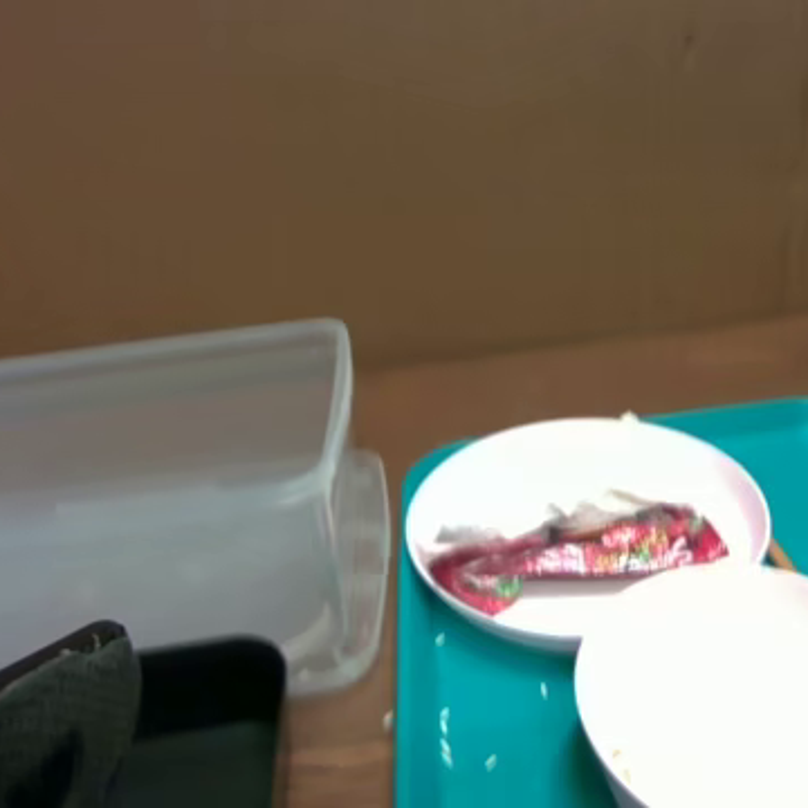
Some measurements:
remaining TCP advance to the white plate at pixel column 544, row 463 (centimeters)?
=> 31.5 centimeters.
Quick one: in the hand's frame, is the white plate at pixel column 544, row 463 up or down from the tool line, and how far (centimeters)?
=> Down: 15.5 centimeters.
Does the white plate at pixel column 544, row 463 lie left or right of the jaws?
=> Right.
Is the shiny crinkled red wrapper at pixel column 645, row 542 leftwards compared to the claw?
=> No.
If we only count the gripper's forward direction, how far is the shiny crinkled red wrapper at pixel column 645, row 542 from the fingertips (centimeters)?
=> 21.4 centimeters.
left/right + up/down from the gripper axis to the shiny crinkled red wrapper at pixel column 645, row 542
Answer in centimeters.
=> Right: 7.4 centimeters, down: 13.9 centimeters.
